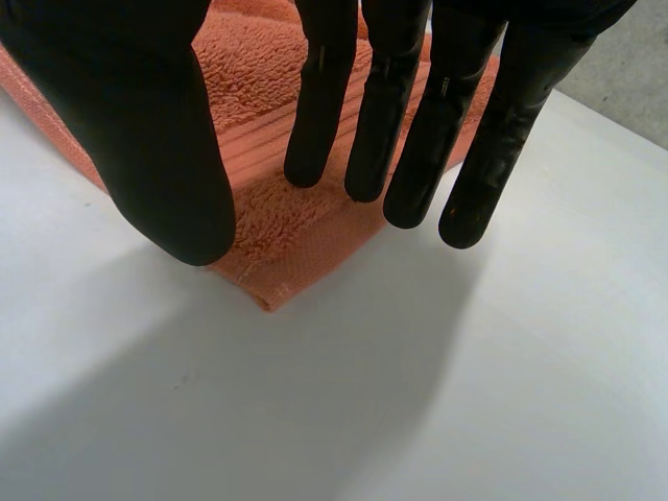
> What's the distance from my viewpoint to point (504, 455), in cm? Format: JSON
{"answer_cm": 10.8}
> Quick check: how far is point (331, 435) from point (619, 481), in cm? Format: JSON
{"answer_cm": 8.5}
> Please identify which of point (331, 435) and point (617, 469) is nearest the camera. Format: JSON
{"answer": "point (331, 435)"}
